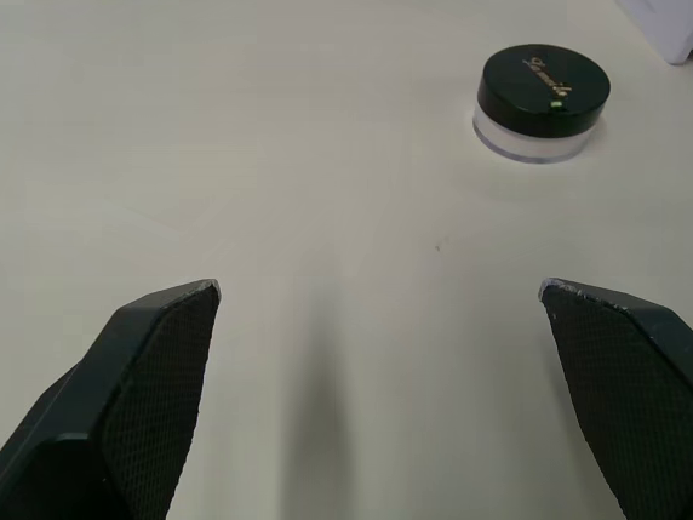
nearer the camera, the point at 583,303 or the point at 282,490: The point at 583,303.
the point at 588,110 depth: 0.188 meters.
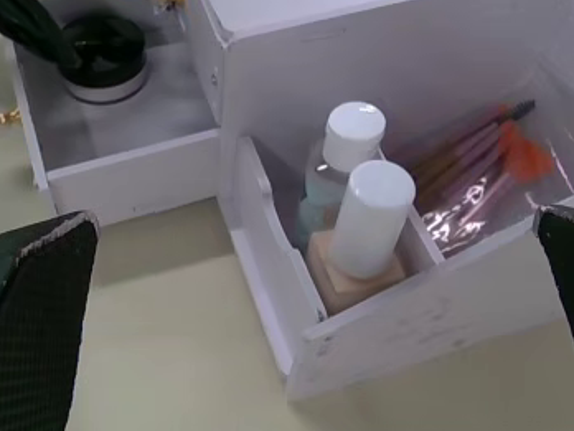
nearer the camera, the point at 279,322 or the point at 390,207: The point at 390,207.
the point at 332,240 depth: 0.262 meters.
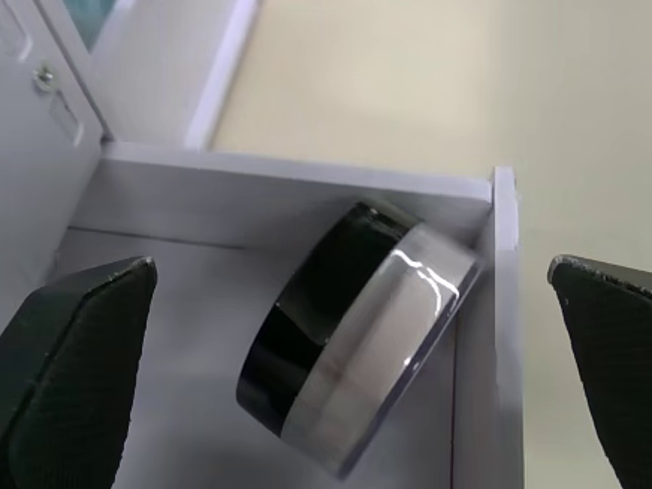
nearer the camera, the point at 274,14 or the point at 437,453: The point at 437,453.
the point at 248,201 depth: 0.133 meters.
